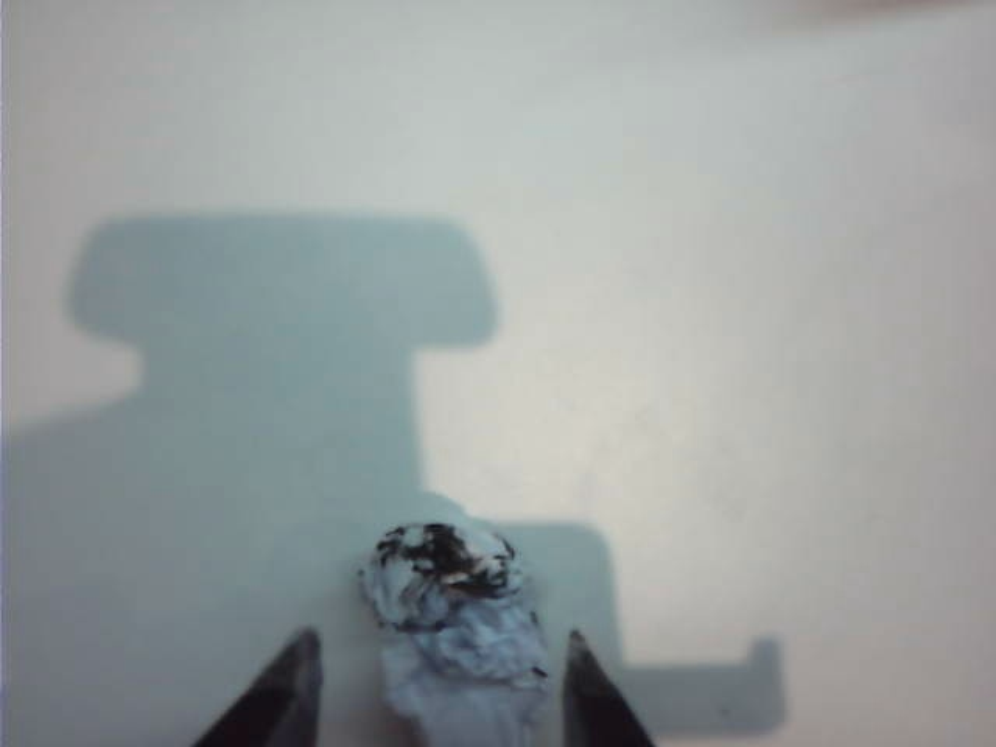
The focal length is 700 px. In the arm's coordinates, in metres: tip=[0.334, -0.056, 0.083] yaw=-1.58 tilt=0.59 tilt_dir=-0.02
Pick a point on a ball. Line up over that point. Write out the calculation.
Ball: pixel (453, 599)
Going straight down, the gripper lands at: (458, 600)
Offset right in the image ≈ -0.001 m
Offset up in the image ≈ 0.000 m
Image right, in the arm's axes = (cos(yaw), sin(yaw)) = (cos(-1.58), sin(-1.58)) = (-0.009, -1.000)
Image up, in the arm's axes = (-sin(yaw), cos(yaw)) = (1.000, -0.009)
Move = offset right × image right + offset up × image up = -0.001 × (-0.009, -1.000) + 0.000 × (1.000, -0.009) = (0.000, 0.001) m
New position = tip + move = (0.334, -0.056) + (0.000, 0.001) = (0.334, -0.055) m
Distance to move = √(0.000² + 0.001²) = 0.001 m
Lined up before moving (within 0.02 m)? 0.001 < 0.02, so yes
